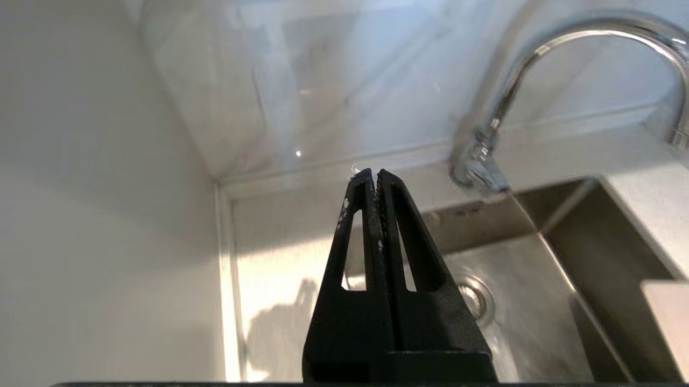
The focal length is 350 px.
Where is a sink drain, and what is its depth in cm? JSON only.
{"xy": [477, 296], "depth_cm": 75.1}
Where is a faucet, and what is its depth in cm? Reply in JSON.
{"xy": [639, 27], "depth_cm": 37.2}
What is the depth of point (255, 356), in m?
0.459
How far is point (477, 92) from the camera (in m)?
0.545
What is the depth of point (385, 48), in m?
0.442
